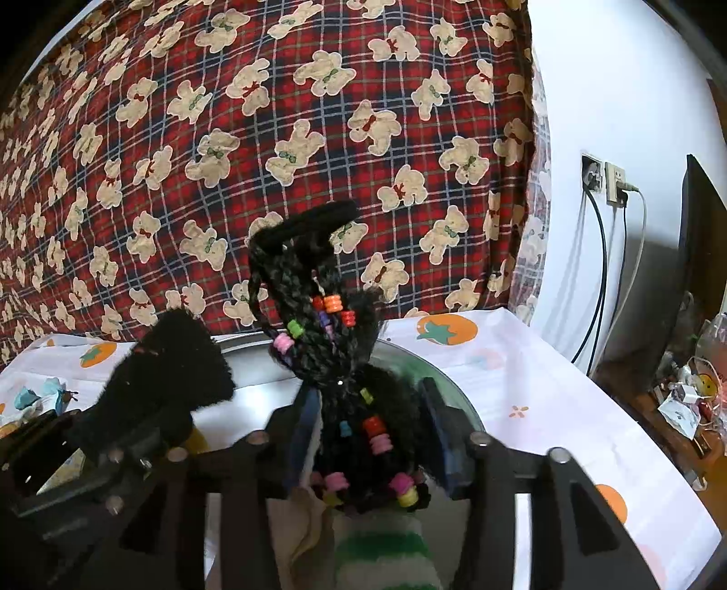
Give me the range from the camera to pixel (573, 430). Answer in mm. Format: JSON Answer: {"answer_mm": 189}
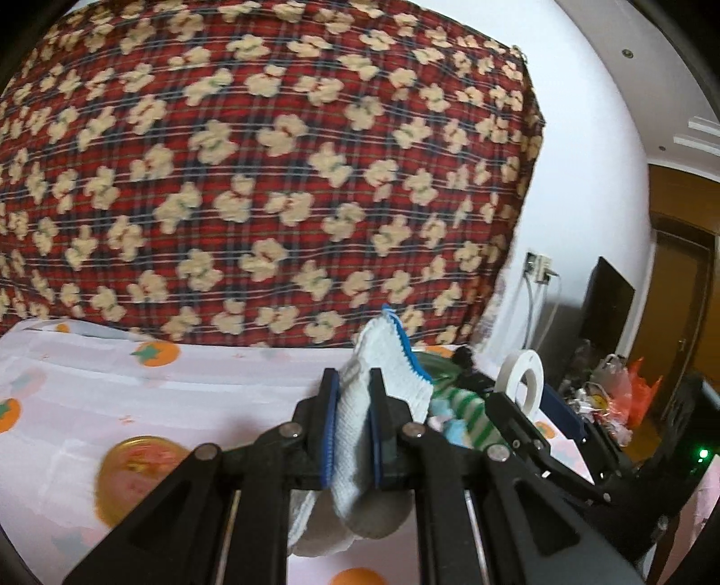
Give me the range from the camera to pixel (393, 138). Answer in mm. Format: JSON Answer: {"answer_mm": 432}
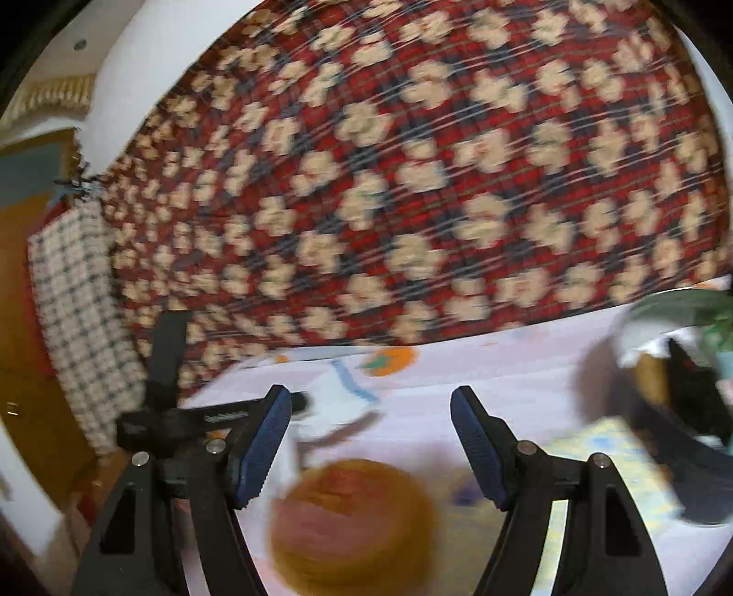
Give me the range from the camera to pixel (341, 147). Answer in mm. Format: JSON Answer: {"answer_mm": 350}
